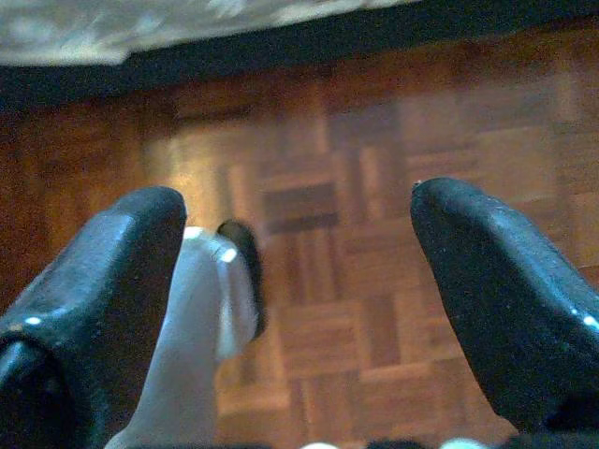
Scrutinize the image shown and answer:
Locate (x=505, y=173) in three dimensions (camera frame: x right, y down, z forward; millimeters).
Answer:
(365, -82, 665)

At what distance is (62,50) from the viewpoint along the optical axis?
0.424 metres

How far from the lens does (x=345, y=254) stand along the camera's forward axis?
2.209 ft

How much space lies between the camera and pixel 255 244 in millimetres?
661

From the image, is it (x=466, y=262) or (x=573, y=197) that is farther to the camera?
(x=573, y=197)

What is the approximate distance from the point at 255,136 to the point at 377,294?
1.160 feet

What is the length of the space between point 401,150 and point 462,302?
2.010 ft

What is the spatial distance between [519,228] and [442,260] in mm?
23

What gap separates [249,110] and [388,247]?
1.120 ft

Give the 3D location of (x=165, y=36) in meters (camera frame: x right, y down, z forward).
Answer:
(-0.160, -0.218, 0.446)

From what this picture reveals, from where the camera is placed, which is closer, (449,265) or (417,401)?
(449,265)

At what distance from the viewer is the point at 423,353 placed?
0.692 m

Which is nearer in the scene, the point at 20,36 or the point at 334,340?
the point at 20,36

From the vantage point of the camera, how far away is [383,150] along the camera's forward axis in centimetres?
65.6

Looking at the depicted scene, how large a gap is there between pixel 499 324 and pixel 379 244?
61.6 cm

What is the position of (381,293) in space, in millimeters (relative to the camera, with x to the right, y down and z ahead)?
(147, 132, 681)

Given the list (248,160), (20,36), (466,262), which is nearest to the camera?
(466,262)

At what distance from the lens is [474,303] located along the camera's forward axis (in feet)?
0.240

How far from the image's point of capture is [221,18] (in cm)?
43.3

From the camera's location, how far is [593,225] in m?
0.677

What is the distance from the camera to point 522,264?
6.1 cm

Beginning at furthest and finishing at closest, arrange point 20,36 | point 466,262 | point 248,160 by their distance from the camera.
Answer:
point 248,160 > point 20,36 > point 466,262

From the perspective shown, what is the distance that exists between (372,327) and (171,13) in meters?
0.573
